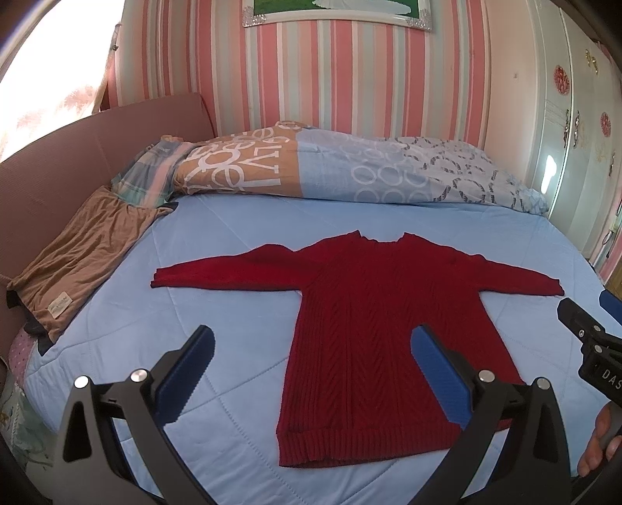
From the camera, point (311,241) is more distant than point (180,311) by 20.9 centimeters.
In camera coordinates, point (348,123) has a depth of 154.6 centimeters.
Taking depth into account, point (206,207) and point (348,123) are 124.0 centimeters apart.
